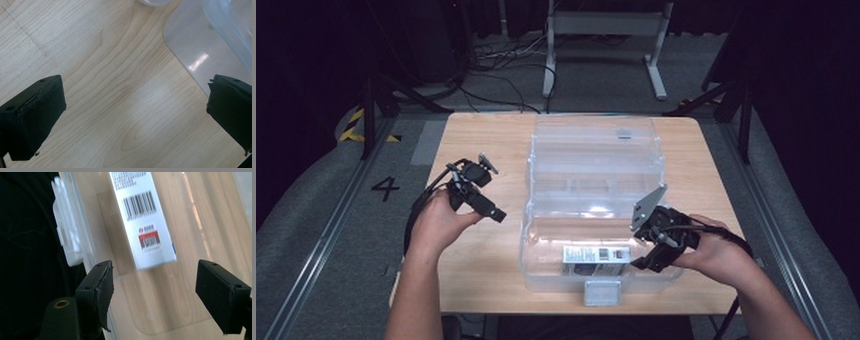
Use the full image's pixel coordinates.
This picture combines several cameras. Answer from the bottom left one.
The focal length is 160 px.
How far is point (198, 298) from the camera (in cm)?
22.0
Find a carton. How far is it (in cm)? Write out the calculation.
Location: (144, 219)
Endpoints: (123, 222), (161, 211)
Span in the image = √((161 − 123)² + (222 − 211)²) = 40 px
Physical span ≈ 3.3 cm
Depth = focal length × physical span ÷ span in the image = 160 × 3.3 ÷ 40 = 13.2 cm
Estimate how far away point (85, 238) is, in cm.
13.2
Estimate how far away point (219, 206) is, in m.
0.224
